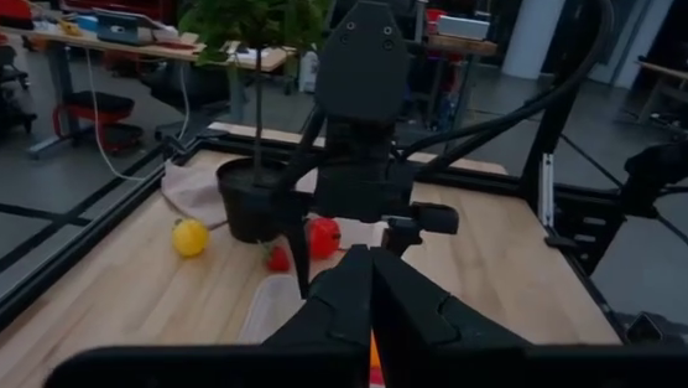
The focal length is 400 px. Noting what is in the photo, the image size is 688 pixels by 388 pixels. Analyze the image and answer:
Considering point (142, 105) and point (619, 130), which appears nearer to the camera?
point (142, 105)

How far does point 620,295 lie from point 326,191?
2.325 metres

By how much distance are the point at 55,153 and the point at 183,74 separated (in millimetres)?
973

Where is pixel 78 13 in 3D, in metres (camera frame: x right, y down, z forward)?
(-1.592, -1.083, 2.353)

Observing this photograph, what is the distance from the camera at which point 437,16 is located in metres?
2.613

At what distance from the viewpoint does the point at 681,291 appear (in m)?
2.173

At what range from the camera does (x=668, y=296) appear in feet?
6.920

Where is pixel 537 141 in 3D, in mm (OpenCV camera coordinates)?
(404, -108, 847)

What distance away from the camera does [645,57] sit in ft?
17.415

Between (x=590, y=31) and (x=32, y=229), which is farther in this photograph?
(x=32, y=229)

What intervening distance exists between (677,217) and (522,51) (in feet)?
10.861

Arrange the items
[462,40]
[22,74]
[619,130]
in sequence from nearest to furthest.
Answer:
[462,40]
[22,74]
[619,130]

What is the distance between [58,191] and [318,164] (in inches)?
94.81

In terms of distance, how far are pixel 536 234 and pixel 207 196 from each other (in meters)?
0.602

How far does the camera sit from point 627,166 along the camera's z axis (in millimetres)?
873

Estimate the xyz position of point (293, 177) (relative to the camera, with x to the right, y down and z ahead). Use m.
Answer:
(-0.042, -0.013, 0.332)

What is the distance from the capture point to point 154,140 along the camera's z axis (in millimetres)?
2898

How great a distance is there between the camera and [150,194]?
2.254 ft

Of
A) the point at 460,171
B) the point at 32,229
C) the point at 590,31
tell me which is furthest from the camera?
the point at 32,229

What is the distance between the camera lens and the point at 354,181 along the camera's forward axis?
292 millimetres

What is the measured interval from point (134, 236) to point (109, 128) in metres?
2.488

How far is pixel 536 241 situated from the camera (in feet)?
2.411

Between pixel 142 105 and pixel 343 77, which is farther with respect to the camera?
pixel 142 105
